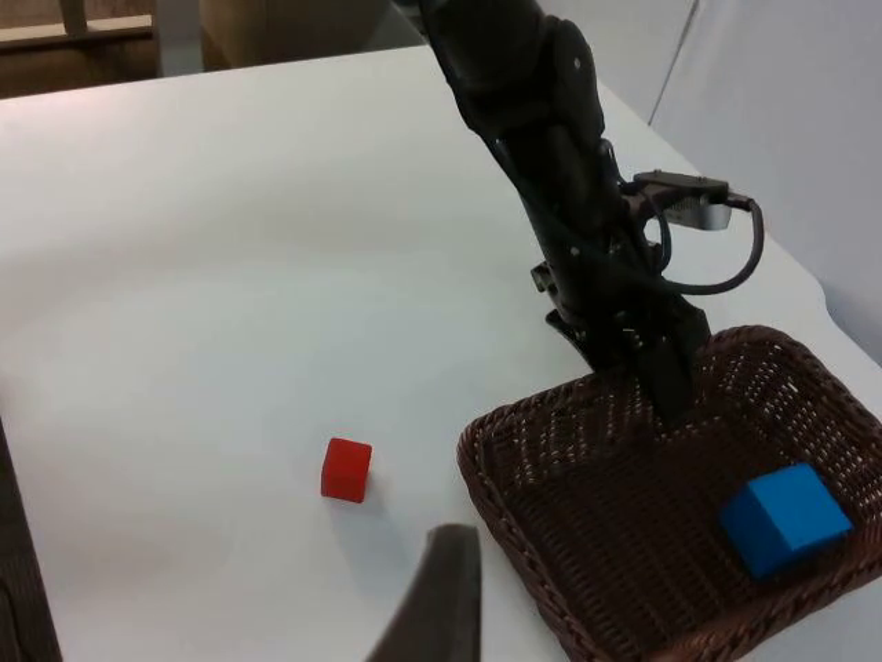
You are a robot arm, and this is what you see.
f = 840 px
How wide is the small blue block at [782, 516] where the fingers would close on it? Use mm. 69
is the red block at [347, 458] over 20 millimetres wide yes
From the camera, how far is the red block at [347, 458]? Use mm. 568
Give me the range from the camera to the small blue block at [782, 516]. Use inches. 21.5
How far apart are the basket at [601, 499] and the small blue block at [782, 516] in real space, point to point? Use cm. 11.8
